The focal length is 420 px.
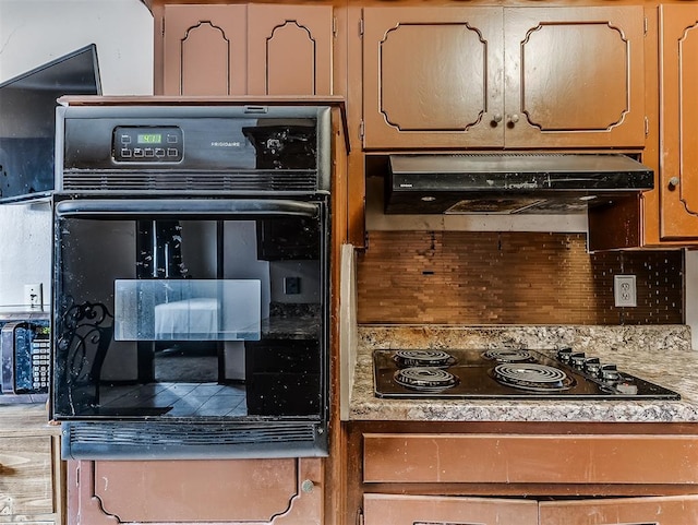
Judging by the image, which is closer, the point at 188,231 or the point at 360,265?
the point at 188,231

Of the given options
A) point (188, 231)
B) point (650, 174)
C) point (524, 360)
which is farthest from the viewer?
point (524, 360)

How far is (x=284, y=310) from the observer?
93cm

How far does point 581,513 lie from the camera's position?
1042mm

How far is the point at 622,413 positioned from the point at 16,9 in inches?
96.6

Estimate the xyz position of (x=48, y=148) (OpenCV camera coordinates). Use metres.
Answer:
(-1.05, -0.40, 1.49)

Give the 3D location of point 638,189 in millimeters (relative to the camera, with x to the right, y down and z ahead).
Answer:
(804, -203, 1178)

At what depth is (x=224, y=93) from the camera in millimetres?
1320

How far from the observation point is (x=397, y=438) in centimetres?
106

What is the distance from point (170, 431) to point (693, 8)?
74.2 inches

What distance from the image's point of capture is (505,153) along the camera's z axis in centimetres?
133

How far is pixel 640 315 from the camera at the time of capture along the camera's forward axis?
1642mm

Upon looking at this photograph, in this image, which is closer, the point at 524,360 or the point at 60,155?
the point at 60,155

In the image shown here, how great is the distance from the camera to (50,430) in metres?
1.09

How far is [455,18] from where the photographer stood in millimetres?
1318

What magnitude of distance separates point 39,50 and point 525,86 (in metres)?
1.80

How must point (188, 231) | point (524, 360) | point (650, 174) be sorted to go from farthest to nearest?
point (524, 360)
point (650, 174)
point (188, 231)

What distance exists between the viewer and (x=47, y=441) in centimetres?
110

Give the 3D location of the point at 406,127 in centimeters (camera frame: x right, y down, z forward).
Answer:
(18, -42, 132)

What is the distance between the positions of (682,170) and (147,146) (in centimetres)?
152

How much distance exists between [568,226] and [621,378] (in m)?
0.63

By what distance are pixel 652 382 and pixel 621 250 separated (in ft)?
1.55
